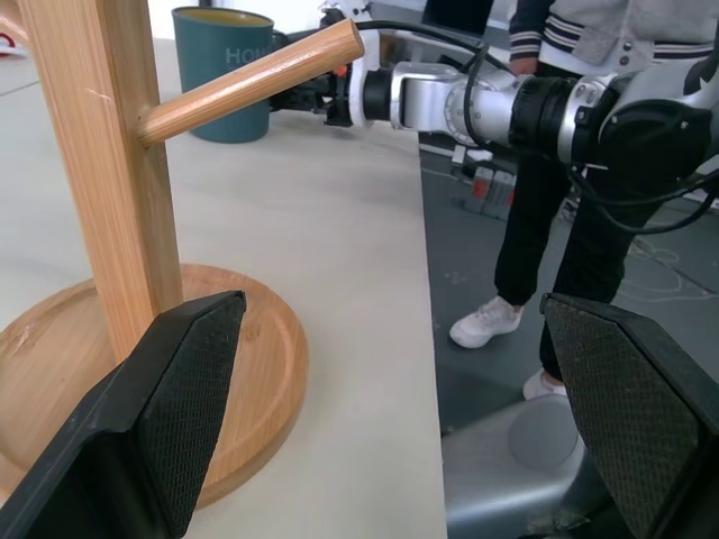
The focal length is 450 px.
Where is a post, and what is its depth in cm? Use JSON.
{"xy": [91, 45], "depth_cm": 10.3}
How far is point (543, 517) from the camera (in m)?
0.316
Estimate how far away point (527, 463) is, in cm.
33.0
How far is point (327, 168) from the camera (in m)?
0.402
